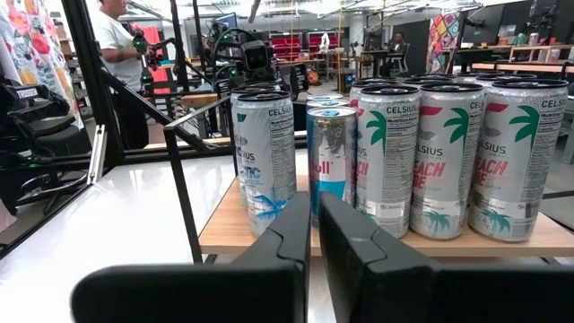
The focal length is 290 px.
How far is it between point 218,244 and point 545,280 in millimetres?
316

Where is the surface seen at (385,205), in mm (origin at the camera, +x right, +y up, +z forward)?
(102, -46, 301)

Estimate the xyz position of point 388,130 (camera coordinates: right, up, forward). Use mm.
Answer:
(96, 29, 273)

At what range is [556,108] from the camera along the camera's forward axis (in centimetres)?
25.0

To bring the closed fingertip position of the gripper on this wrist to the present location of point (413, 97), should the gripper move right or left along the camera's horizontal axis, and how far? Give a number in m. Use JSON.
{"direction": "right", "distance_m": 0.106}

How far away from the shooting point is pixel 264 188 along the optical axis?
0.308 metres

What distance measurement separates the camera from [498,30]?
3.953 m

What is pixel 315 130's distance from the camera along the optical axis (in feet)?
0.971

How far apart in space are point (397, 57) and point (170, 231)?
4.530 metres

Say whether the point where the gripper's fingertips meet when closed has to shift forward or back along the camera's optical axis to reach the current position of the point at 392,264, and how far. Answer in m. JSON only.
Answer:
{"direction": "back", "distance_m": 0.051}

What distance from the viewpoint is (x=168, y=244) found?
0.401 m

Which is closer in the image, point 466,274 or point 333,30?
point 466,274

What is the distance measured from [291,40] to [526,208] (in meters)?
4.544

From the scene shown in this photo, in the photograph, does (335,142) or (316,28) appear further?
(316,28)

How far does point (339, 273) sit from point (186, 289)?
0.056 meters

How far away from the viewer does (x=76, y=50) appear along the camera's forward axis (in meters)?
0.625

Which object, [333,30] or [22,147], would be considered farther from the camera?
[333,30]

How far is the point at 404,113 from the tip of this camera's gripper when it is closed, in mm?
196

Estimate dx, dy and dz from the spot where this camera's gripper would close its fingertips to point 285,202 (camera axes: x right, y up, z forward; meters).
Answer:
(-0.012, -0.026, 0.207)

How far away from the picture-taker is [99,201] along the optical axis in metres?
0.533

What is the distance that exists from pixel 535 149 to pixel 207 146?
682 mm

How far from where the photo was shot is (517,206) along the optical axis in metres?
0.282

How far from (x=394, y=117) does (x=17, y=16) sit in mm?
3845

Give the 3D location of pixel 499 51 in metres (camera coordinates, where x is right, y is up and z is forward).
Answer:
(2.845, 1.469, 3.848)

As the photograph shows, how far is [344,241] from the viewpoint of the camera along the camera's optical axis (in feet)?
0.244

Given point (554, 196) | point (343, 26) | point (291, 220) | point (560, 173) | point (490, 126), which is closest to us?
point (291, 220)

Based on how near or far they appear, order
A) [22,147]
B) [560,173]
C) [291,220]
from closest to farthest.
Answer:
[291,220] < [22,147] < [560,173]
